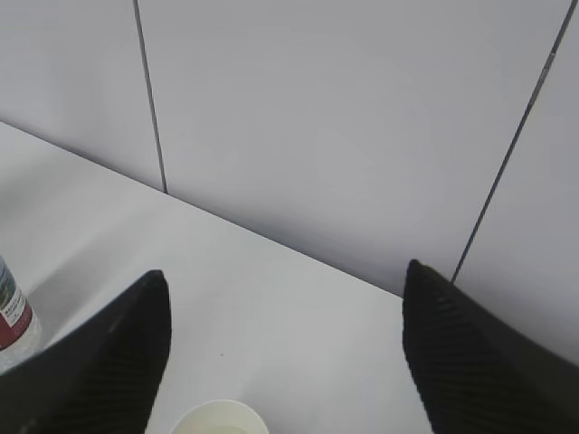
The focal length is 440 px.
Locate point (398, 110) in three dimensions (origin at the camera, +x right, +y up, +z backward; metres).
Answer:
(0.099, 0.084, -0.414)

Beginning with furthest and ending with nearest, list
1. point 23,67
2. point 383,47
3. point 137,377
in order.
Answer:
point 23,67
point 383,47
point 137,377

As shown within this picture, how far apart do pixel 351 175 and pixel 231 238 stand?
0.18 metres

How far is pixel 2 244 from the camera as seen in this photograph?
550 mm

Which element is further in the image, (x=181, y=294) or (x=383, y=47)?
(x=181, y=294)

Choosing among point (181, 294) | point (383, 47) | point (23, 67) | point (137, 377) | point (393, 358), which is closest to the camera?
point (137, 377)

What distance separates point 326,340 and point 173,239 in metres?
0.23

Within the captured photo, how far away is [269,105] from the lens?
48.0cm

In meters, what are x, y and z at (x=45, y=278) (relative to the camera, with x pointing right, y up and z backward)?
(-0.282, -0.089, -0.513)

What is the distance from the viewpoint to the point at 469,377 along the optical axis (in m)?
0.09

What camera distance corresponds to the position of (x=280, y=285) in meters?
0.51

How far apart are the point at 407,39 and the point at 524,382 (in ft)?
1.15

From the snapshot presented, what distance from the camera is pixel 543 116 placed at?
36.0cm

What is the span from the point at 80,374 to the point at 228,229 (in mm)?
513

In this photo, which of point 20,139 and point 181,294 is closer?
point 181,294

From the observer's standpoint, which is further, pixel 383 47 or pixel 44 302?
pixel 44 302

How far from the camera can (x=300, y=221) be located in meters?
0.56

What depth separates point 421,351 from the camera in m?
0.11

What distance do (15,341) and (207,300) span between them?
0.18m

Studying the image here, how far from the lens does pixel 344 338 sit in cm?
46.3

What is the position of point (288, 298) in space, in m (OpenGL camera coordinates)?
(-0.004, -0.111, -0.499)

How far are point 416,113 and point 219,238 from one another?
29.2cm

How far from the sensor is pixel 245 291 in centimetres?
50.5
